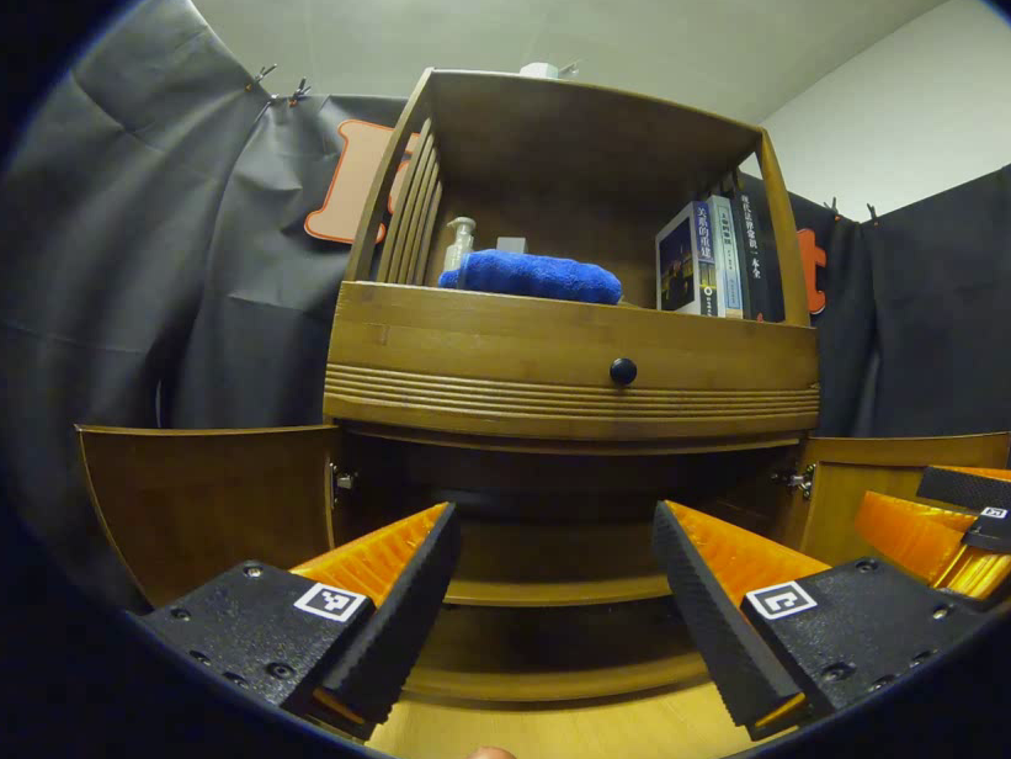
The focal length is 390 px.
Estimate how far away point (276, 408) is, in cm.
56.0
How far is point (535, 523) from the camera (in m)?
0.630
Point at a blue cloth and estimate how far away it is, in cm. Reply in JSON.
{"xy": [501, 271], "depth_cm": 41.5}
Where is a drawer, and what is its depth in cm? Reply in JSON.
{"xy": [479, 364], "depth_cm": 34.9}
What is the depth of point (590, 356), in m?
0.367
